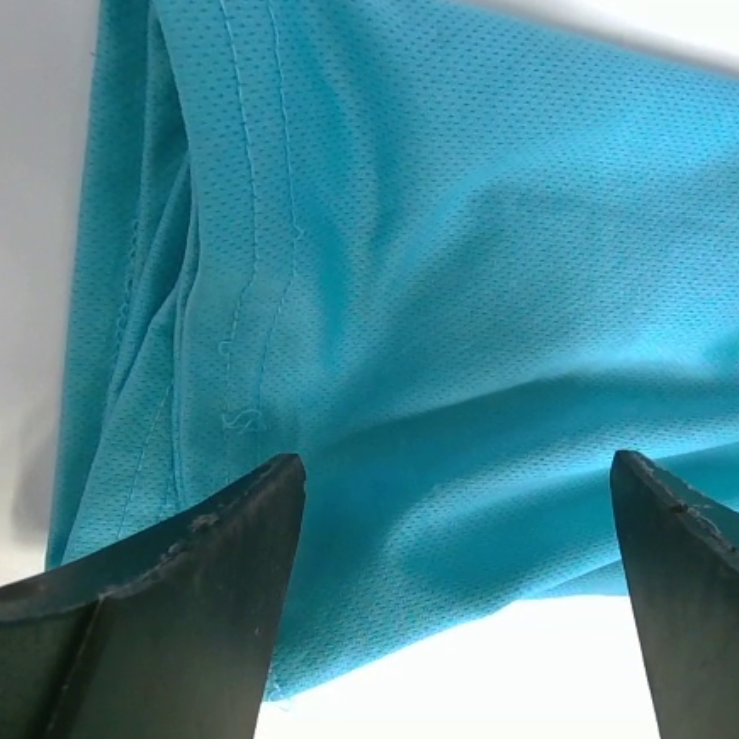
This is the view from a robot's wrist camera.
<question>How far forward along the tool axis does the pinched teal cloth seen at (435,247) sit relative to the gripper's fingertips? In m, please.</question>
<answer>About 0.037 metres.</answer>
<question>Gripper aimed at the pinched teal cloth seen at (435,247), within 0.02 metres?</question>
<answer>no</answer>
